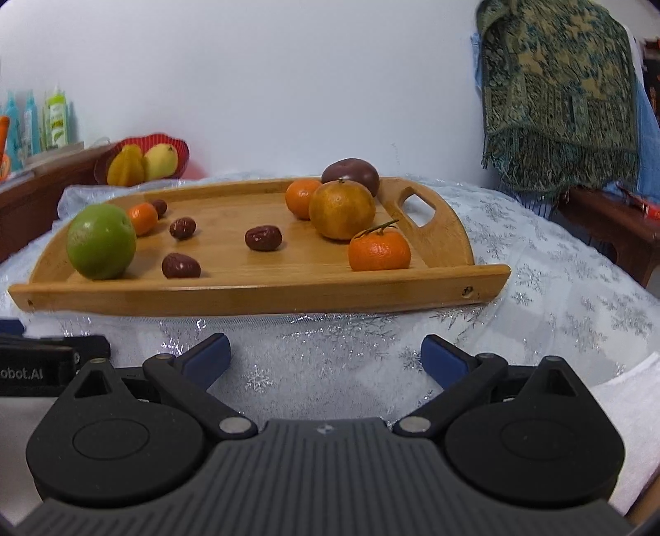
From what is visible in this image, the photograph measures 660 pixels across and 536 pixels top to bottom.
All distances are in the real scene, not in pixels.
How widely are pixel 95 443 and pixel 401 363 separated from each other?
135 mm

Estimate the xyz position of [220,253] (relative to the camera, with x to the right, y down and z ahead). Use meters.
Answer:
(-0.082, -0.008, 0.228)

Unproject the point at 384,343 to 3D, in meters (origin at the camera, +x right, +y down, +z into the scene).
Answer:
(0.030, 0.042, 0.157)

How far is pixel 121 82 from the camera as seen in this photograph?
0.56m

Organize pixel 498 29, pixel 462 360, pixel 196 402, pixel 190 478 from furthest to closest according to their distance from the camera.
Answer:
1. pixel 498 29
2. pixel 462 360
3. pixel 196 402
4. pixel 190 478

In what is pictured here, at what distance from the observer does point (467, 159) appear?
26.77 inches

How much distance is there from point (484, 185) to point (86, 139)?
1104 mm

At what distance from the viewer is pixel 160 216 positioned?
311mm

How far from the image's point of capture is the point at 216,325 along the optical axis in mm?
160

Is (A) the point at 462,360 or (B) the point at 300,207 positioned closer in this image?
(A) the point at 462,360

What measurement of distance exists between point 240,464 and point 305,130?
0.70 m

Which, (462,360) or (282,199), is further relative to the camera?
(282,199)

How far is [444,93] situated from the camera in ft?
2.00

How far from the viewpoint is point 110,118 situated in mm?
599

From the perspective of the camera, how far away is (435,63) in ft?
1.89

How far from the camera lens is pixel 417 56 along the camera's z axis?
569mm

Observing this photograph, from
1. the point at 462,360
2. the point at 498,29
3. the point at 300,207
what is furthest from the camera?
the point at 498,29

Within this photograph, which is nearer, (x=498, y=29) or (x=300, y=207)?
(x=300, y=207)

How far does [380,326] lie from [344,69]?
63.1 centimetres

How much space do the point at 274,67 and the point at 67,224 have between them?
0.56m

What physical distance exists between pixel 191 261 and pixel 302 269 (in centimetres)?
7.4

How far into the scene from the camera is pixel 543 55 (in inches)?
17.42

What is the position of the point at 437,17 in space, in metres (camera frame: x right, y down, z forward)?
(0.262, -0.583, 0.516)
